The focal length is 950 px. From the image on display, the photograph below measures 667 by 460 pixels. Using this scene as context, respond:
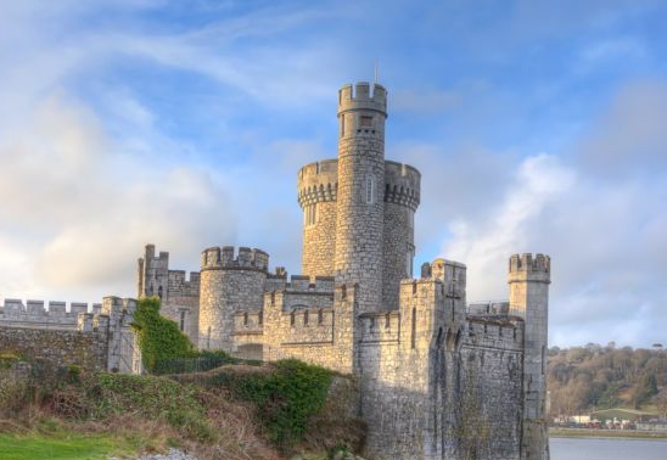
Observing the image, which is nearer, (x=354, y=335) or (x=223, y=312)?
(x=354, y=335)

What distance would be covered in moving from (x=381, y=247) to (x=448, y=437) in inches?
407

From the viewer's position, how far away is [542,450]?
38235 mm

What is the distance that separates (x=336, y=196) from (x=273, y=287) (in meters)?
5.18

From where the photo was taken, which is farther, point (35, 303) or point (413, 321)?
point (35, 303)

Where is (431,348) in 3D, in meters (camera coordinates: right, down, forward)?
(3.52, 4.26, 34.06)

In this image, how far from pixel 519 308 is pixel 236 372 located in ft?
44.4

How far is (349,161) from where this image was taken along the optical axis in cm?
4183

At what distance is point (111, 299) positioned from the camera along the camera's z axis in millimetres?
30873

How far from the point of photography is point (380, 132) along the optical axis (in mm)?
42229

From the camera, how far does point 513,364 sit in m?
38.2

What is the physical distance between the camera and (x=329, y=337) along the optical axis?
36834 millimetres

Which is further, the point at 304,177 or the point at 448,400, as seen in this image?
the point at 304,177

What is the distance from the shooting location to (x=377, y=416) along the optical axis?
3513 cm

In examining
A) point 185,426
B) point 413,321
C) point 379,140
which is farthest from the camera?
point 379,140

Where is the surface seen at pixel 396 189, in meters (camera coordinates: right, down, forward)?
(2.90, -1.89, 44.00)

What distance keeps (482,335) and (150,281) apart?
55.2 feet

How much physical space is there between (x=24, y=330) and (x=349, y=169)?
1754 centimetres

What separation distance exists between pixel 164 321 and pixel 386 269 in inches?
456

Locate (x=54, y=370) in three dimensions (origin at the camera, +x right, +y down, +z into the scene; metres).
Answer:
(-7.40, 3.72, 24.85)

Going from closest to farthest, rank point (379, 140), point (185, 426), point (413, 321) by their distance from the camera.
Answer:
point (185, 426), point (413, 321), point (379, 140)

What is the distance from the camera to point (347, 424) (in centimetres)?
3497

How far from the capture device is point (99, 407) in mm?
24916
